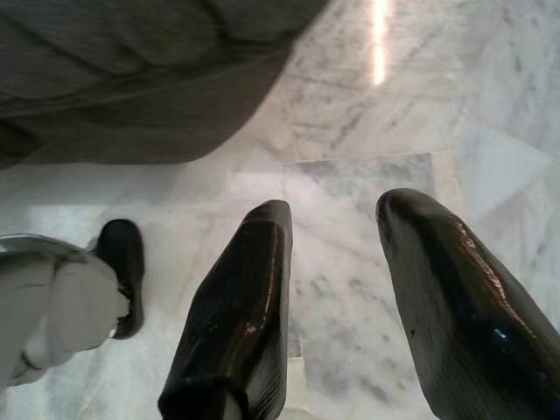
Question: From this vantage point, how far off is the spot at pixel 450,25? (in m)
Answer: Approximately 0.797 metres.

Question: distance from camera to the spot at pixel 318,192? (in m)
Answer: Around 0.670 metres.

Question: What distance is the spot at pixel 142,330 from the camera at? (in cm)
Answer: About 59.8 centimetres from the camera.

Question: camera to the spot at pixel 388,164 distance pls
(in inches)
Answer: About 27.6 inches.

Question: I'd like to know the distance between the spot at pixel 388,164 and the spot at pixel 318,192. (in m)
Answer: approx 0.159 metres

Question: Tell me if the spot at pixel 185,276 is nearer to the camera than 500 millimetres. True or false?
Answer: false

